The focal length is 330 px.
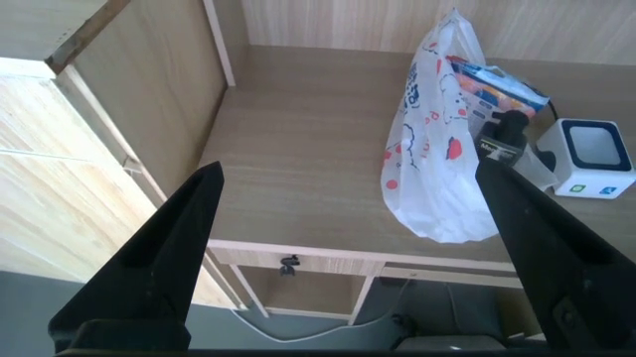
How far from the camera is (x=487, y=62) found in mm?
710

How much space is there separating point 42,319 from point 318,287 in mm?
925

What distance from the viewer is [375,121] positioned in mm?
611

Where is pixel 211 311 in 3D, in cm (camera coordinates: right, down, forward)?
(-34.7, 41.9, 109.9)

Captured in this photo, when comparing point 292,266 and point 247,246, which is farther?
point 292,266

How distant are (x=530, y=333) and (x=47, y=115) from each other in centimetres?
118.6

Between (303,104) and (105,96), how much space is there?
0.347 meters

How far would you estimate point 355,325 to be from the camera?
1077 millimetres

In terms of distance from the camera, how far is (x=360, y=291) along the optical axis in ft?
2.496

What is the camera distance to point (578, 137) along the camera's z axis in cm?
51.1

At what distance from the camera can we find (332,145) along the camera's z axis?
577 mm

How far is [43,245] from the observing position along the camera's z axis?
2.489 ft

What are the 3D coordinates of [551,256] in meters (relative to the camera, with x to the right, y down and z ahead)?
(0.063, 0.019, 0.089)

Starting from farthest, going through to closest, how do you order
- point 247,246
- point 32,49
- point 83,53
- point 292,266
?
point 292,266 → point 247,246 → point 83,53 → point 32,49

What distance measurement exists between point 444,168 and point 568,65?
533mm

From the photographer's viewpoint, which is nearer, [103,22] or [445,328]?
[103,22]

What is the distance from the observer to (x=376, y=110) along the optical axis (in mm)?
627

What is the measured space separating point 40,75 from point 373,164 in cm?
43.3

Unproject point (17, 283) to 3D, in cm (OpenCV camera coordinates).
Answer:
(-106.1, 34.7, 118.5)

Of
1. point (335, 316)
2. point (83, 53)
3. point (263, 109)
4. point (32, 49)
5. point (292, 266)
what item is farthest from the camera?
point (335, 316)

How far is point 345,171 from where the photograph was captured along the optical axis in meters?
0.546

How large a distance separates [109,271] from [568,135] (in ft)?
2.051

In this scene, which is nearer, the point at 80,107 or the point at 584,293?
the point at 584,293
